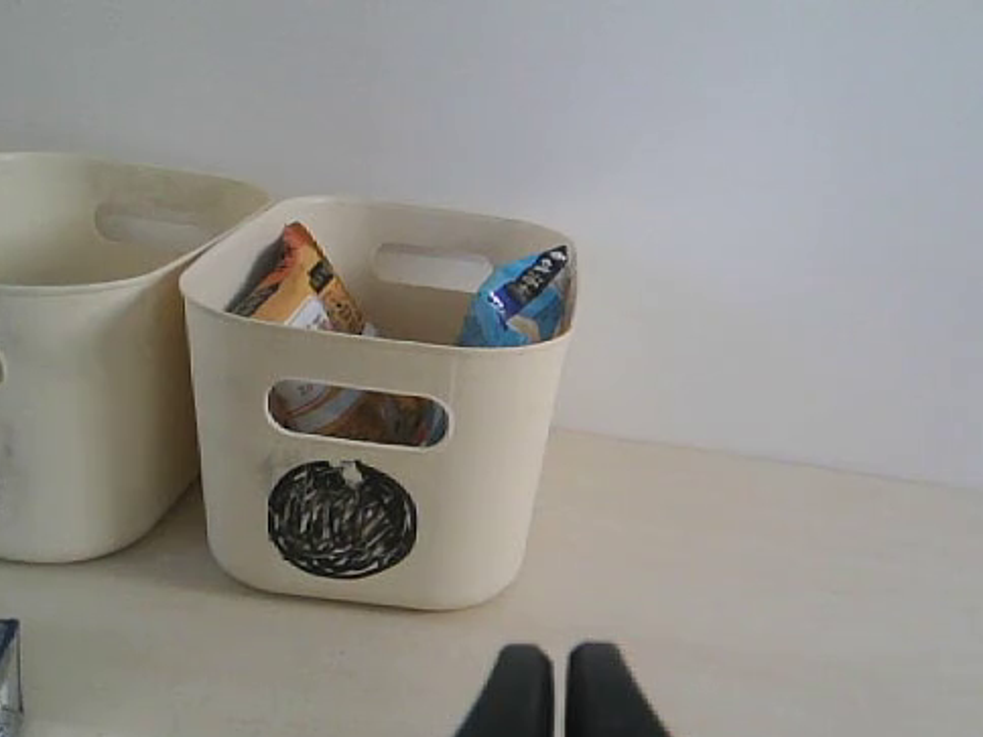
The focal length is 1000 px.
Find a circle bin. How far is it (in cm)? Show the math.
Position in the image: (429, 522)
Edge pixels: (193, 380), (548, 425)
Size in pixels = √((548 - 193)² + (425 - 380)²) = 358 px
True size ≈ 15.7 cm
Depth = focal length × true size / size in pixels = 1000 × 15.7 / 358 = 43.9 cm
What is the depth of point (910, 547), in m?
0.614
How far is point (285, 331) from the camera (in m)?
0.409
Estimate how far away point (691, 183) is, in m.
0.623
